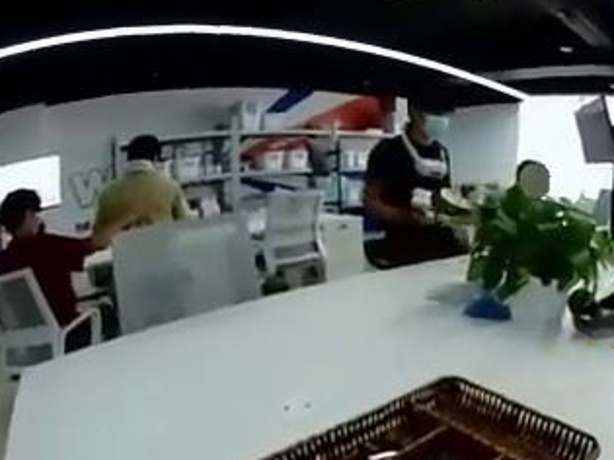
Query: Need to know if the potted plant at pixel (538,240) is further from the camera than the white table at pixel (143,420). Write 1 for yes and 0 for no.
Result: 1
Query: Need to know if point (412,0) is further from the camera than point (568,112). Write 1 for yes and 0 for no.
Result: 0
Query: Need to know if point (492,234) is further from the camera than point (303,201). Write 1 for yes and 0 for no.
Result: 0
